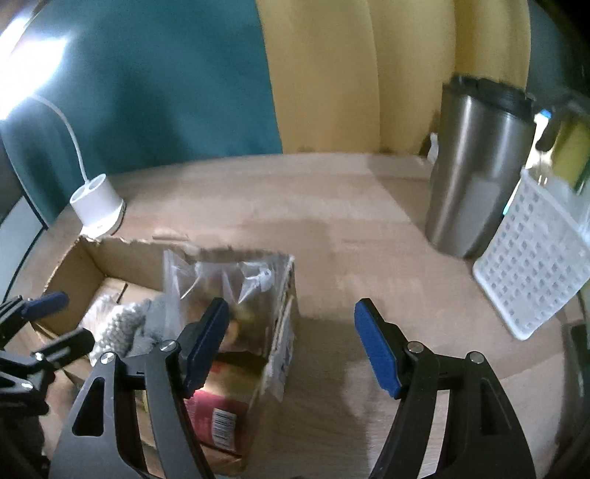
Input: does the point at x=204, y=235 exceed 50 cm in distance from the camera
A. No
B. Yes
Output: A
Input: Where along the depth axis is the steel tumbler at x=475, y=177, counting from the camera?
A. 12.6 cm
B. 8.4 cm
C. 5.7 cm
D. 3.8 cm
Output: A
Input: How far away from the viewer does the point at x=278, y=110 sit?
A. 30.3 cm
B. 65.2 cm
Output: A
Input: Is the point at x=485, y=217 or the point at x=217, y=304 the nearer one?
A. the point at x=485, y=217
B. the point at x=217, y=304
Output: B
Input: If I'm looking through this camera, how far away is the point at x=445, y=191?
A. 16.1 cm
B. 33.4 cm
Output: A
